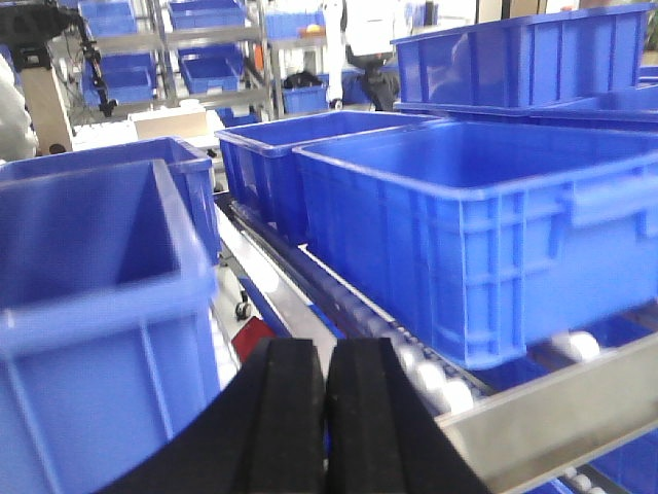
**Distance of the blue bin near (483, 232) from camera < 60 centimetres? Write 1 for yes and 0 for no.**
1

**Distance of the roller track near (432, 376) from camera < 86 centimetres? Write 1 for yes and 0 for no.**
1

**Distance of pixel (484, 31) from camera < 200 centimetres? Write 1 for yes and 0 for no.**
1

